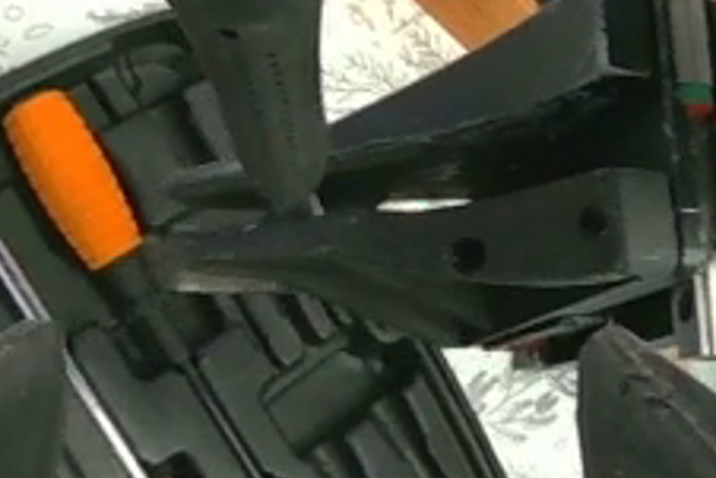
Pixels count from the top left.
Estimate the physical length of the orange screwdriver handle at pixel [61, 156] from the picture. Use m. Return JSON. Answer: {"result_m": 0.061}
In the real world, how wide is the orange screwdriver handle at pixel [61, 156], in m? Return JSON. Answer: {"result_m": 0.027}
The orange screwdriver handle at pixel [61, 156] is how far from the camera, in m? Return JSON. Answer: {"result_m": 0.419}
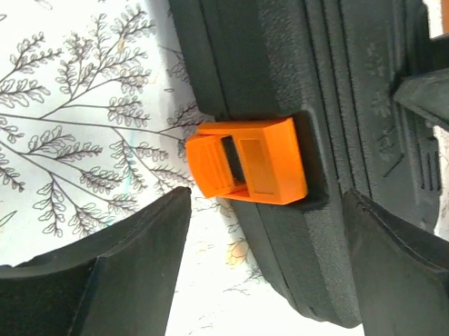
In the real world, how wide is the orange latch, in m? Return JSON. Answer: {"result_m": 0.049}
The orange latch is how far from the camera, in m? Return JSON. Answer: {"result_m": 0.139}
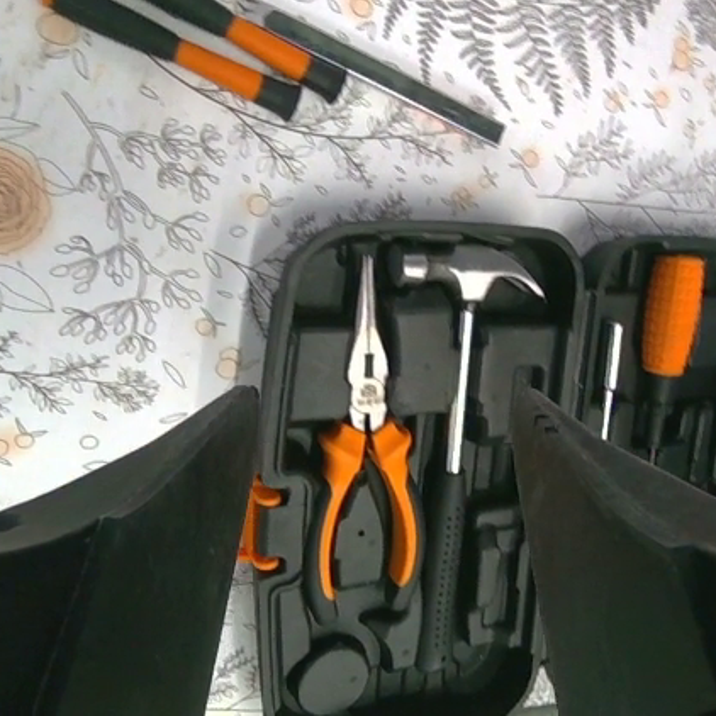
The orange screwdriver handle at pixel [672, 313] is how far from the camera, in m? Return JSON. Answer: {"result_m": 0.336}
